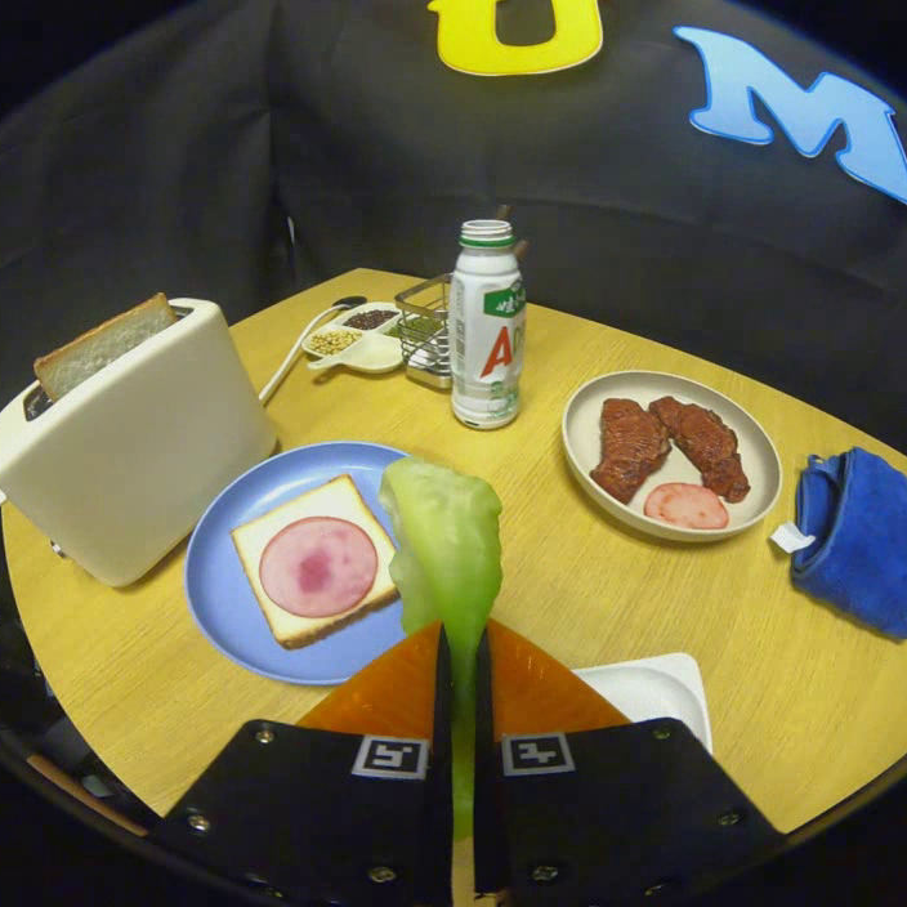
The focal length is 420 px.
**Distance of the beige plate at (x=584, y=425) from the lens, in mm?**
approximately 378 millimeters

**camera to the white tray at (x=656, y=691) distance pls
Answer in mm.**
approximately 196 millimeters

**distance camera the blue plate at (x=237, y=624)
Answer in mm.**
approximately 229 millimeters

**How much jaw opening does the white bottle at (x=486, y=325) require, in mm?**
approximately 59 millimeters

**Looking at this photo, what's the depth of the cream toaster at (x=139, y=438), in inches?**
approximately 9 inches

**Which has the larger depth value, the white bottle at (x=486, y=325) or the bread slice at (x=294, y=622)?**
the white bottle

